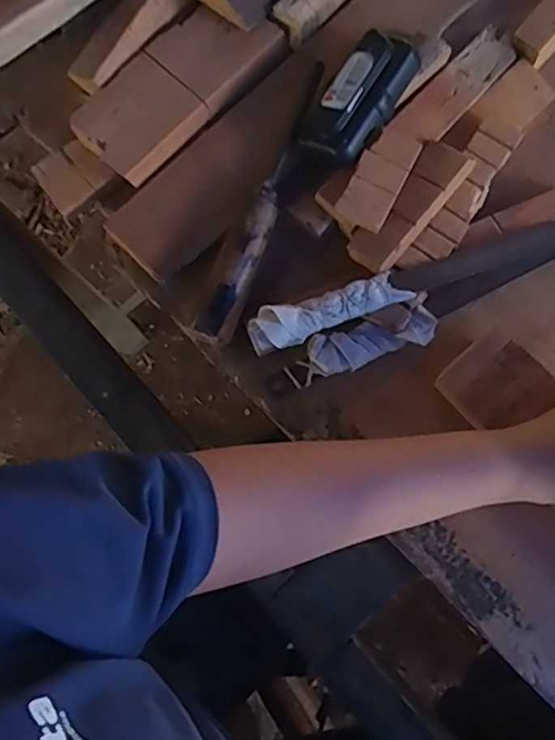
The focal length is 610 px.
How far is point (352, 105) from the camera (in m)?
0.43
